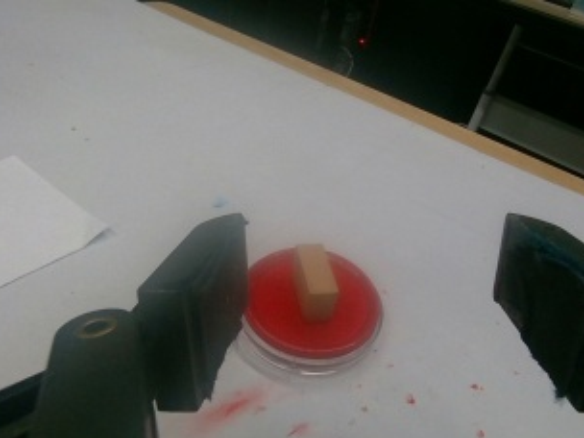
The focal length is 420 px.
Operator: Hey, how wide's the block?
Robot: 2.0 centimetres
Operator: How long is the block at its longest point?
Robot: 4.0 centimetres
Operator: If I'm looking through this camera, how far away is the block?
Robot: 20.3 centimetres
